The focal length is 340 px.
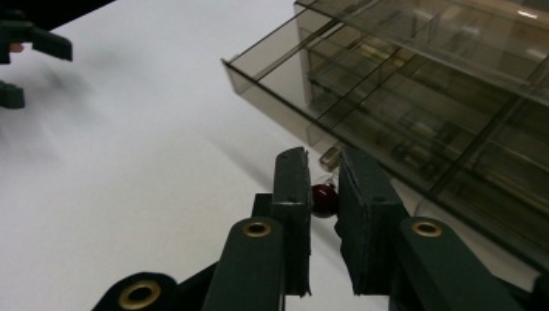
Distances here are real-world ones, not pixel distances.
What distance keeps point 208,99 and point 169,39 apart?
141mm

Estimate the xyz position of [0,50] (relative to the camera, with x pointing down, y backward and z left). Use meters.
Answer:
(-0.107, -0.355, 0.278)

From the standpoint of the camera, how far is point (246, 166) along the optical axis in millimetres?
287

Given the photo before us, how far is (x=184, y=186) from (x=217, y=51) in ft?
0.613

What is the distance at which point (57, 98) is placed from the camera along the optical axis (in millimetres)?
397

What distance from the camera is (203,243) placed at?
0.250m

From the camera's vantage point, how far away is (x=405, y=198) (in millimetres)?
150

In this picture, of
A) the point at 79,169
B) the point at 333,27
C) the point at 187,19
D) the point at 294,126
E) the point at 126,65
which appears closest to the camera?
the point at 294,126

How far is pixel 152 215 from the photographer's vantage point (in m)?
0.273

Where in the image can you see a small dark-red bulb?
(322, 198)

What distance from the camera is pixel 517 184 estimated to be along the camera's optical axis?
0.638 feet

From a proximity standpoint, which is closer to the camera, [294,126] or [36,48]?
[294,126]

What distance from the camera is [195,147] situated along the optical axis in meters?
0.311

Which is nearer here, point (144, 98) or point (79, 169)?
point (79, 169)

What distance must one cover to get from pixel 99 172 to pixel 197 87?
127 millimetres

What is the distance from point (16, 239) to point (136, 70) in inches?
8.39

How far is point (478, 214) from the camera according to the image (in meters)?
0.219

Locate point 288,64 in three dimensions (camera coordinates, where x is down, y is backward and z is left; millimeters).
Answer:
(-69, -255, -11)

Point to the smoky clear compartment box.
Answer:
[461,84]
